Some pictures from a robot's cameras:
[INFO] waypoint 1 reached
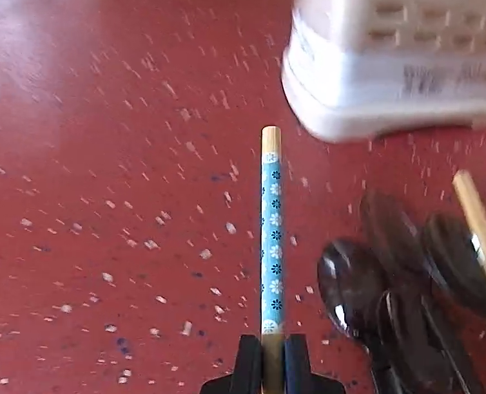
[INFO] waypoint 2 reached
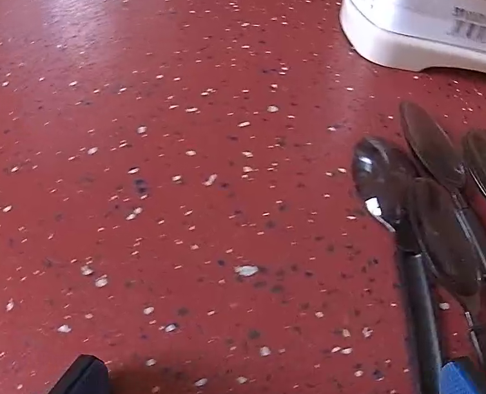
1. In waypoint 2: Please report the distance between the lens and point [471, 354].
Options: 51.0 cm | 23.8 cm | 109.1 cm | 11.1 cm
11.1 cm
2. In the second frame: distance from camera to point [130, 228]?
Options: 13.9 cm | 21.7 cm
13.9 cm
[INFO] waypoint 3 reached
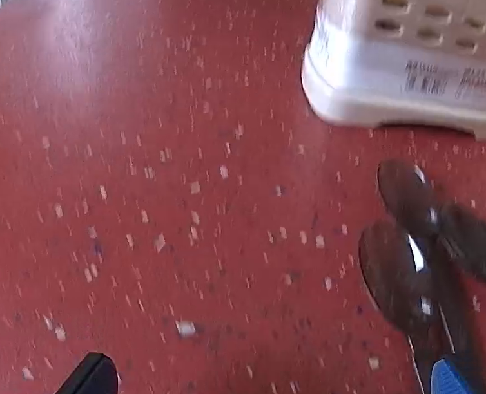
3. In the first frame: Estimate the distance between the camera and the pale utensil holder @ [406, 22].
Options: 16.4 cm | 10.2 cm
16.4 cm
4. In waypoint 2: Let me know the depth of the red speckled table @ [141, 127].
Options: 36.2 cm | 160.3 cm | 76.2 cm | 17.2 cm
17.2 cm
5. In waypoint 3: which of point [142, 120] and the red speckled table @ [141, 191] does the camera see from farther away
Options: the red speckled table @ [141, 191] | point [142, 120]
point [142, 120]
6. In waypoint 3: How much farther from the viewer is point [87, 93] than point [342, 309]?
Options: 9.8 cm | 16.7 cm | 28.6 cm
9.8 cm
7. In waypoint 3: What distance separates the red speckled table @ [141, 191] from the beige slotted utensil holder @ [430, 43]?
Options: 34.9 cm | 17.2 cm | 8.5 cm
17.2 cm
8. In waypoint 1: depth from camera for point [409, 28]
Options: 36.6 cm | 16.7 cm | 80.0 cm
16.7 cm
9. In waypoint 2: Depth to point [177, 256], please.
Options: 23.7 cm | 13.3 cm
13.3 cm
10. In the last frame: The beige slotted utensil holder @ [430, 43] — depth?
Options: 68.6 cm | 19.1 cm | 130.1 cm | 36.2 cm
19.1 cm
